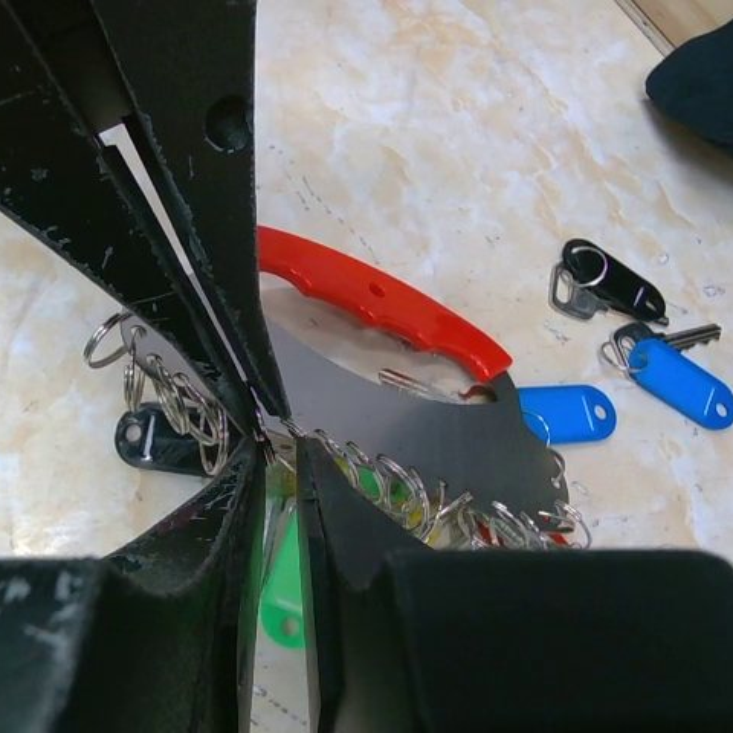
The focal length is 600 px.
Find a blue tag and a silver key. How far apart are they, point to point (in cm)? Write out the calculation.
Blue tag: pixel (684, 385), depth ≈ 23.3 cm
Silver key: pixel (582, 304), depth ≈ 24.3 cm
Gap in the image plane ≈ 4.9 cm
Depth gap = 24.3 - 23.3 = 1.0 cm
Straight-line distance = sqrt(gap in the image plane^2 + depth gap^2) = sqrt(4.9^2 + 1.0^2) = 5.0 cm
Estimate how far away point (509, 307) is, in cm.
23.9
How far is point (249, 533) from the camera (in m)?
0.098
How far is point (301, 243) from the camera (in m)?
0.207
